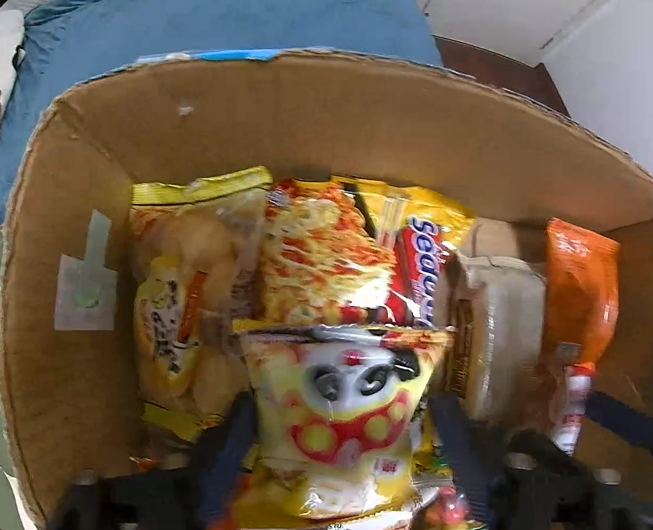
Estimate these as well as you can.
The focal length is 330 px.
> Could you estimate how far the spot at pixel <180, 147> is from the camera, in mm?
About 119 mm
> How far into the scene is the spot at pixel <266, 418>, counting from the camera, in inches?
About 3.7 in
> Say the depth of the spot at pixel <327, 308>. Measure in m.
About 0.137 m
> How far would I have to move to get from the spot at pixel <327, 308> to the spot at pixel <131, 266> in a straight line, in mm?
About 103 mm
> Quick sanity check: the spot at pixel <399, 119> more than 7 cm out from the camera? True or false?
True
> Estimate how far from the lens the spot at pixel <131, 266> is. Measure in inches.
About 5.7 in
